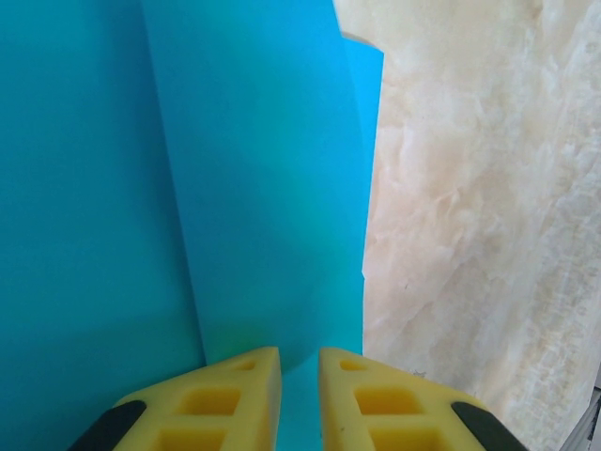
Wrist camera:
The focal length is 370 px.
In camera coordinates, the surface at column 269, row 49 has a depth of 3 in.
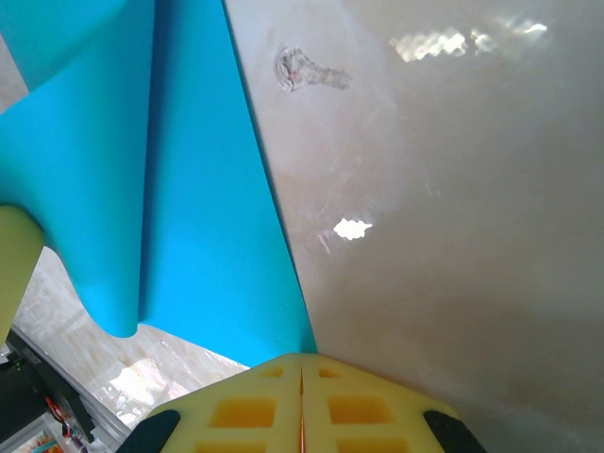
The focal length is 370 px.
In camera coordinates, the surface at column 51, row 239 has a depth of 4 in.
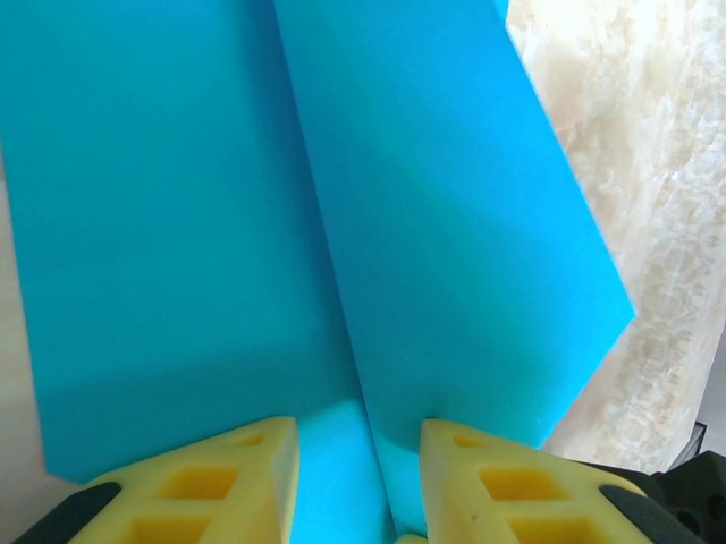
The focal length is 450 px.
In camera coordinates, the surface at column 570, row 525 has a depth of 2 in.
